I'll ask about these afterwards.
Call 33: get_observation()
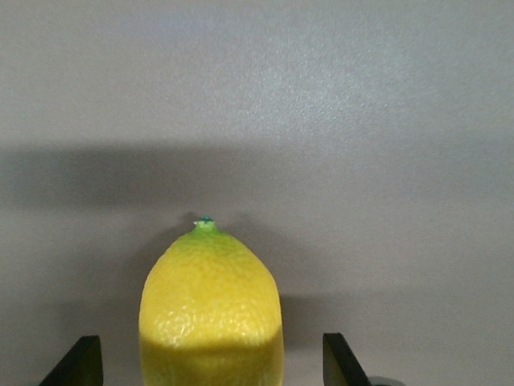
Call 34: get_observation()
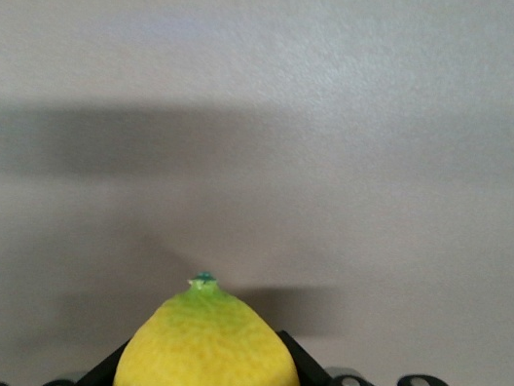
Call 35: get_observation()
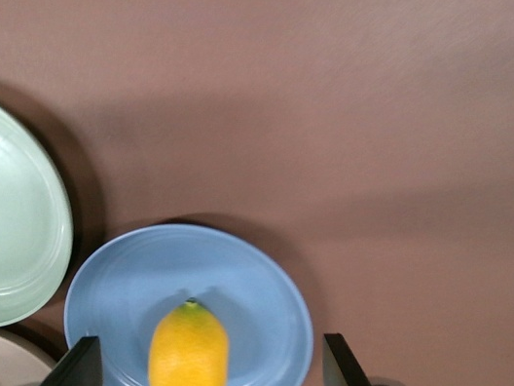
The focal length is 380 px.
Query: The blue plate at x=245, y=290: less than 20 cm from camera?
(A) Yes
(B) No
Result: (B) No
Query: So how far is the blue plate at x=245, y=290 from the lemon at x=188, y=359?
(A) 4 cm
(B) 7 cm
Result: (B) 7 cm
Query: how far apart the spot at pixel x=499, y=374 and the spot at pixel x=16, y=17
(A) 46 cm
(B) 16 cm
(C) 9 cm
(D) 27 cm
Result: (A) 46 cm
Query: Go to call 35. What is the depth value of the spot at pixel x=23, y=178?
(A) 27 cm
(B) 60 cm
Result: (A) 27 cm
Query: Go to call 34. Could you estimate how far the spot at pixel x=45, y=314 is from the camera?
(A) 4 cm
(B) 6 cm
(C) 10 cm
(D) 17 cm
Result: (D) 17 cm
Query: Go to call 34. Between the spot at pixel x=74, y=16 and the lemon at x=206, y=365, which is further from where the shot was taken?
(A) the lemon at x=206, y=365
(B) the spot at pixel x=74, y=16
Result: (B) the spot at pixel x=74, y=16
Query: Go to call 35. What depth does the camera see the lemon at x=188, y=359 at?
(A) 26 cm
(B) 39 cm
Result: (A) 26 cm
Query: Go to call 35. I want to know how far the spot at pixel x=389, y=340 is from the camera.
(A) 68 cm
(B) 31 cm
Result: (B) 31 cm
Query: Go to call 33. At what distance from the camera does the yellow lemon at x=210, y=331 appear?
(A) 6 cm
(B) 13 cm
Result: (B) 13 cm
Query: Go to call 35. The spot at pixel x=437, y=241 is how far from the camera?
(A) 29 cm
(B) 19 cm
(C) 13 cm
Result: (A) 29 cm
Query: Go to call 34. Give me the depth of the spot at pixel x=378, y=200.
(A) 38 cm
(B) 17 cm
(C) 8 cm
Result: (B) 17 cm
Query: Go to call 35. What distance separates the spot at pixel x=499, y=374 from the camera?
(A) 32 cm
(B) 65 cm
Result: (A) 32 cm
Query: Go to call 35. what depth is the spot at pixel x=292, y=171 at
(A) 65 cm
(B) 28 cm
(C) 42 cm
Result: (B) 28 cm
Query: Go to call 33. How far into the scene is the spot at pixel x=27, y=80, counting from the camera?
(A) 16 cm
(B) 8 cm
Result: (A) 16 cm
